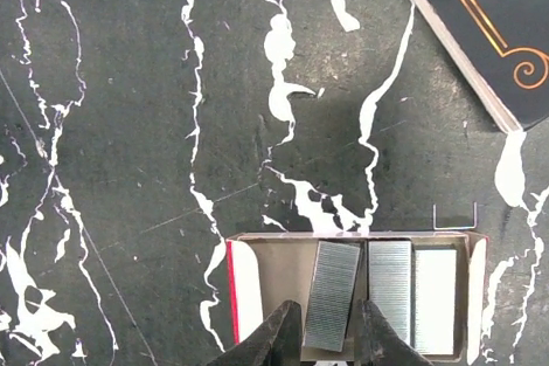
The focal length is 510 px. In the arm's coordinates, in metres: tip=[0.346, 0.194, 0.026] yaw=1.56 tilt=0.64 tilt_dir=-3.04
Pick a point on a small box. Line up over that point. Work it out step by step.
Small box: at (269, 257)
Where the gripper would land: (326, 307)
Error right in the picture: about -0.017 m
Error up in the picture: about 0.014 m
Picture right, in the arm's axes = (cos(yaw), sin(yaw)) = (cos(1.56), sin(1.56)) = (0.011, 1.000)
Picture up, in the arm's axes = (-sin(yaw), cos(yaw)) = (-1.000, 0.011)
Move = error right * picture right + error up * picture up = -0.017 * (0.011, 1.000) + 0.014 * (-1.000, 0.011) = (-0.014, -0.017) m
Goal = tip + move = (0.346, 0.194) + (-0.014, -0.017) = (0.332, 0.177) m
Distance to move = sqrt((-0.014)^2 + (-0.017)^2) = 0.022 m
Lined up before moving (within 0.02 m)? 0.022 >= 0.02, so no
